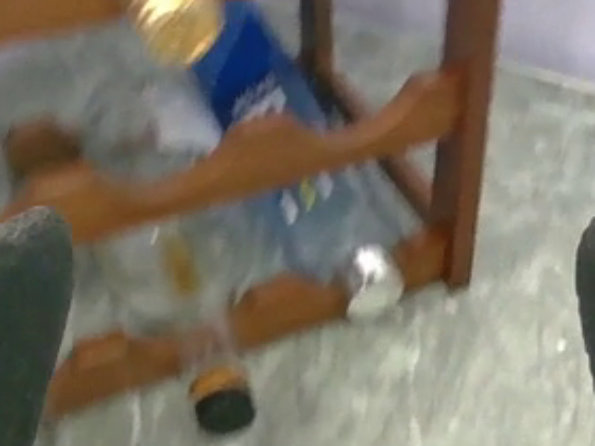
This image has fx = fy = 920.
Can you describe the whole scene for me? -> A reddish-brown wooden rack with wavy crossbars stands on a pale, mottled grey-green surface, holding clear and blue bottles. Gold, silver and black tops can be seen, and the picture is rather blurry. Dark gripper fingers show at the left and right edges.
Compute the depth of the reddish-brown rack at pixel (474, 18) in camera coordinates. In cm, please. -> 43.2 cm
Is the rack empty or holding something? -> Holding bottles
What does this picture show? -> It shows a blurry close view of bottles resting in a wooden rack, seen between two dark gripper fingers.
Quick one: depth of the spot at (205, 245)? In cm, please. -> 54.5 cm
